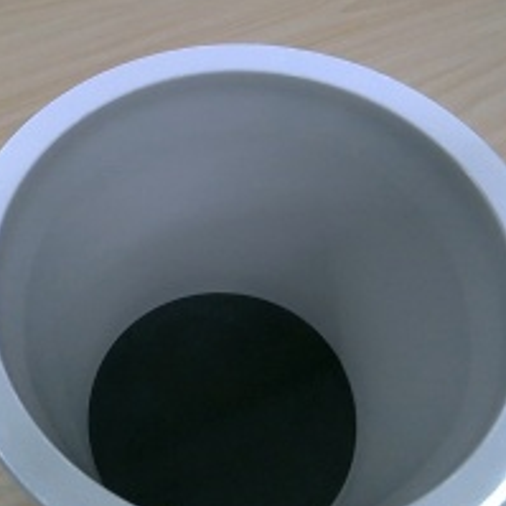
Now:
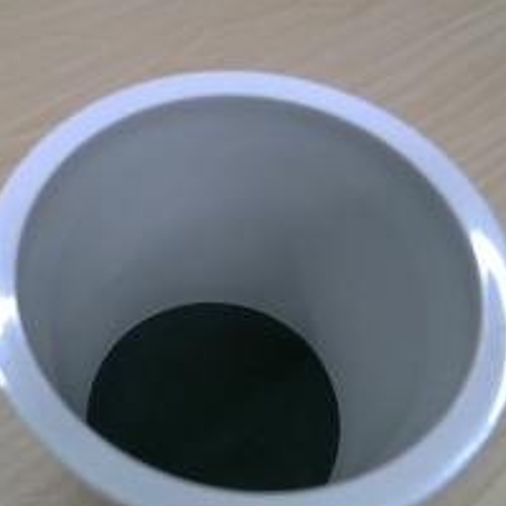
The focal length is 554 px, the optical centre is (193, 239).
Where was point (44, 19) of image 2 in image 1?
out of view
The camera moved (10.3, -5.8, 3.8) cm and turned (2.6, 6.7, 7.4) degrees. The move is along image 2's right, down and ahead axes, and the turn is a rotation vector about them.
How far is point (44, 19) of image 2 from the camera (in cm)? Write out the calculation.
In image 1: out of view, so can't triangulate
Estimated depth ≈ 28.4 cm
